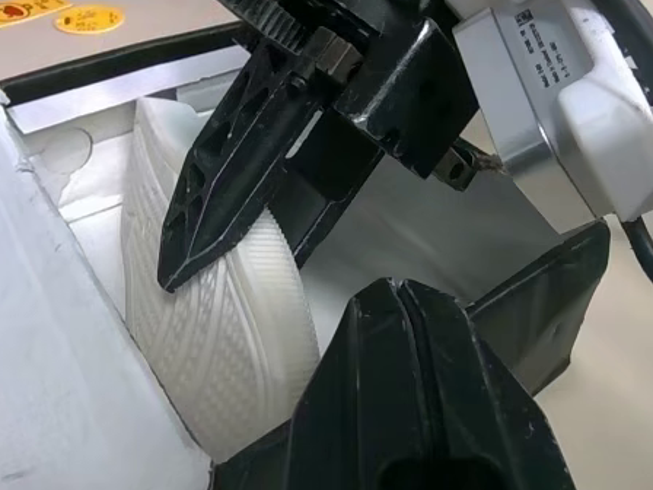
Question: Could you figure out which of the surface at column 646, row 137 and the surface at column 101, row 86 is farther away?
Answer: The surface at column 101, row 86.

Question: farther from camera: the surface at column 579, row 131 or the surface at column 589, row 280?
Answer: The surface at column 589, row 280.

Question: Estimate depth: the surface at column 458, row 177. Roughly is fine. Don't use digits.
Answer: One hundred seventy-two millimetres.

Question: How far away from the viewer does the surface at column 111, row 89 sit? Roughly is fine. Don't use digits.
Answer: Two hundred one millimetres.

Question: So how far is the surface at column 589, row 280 from the surface at column 579, row 131? Roughly is fine. Don't use digits.
Answer: Eighty-one millimetres.

Question: Estimate how far from the lens the surface at column 524, row 279 is. Roughly is fine. Don't use digits.
Answer: One hundred thirty-three millimetres.

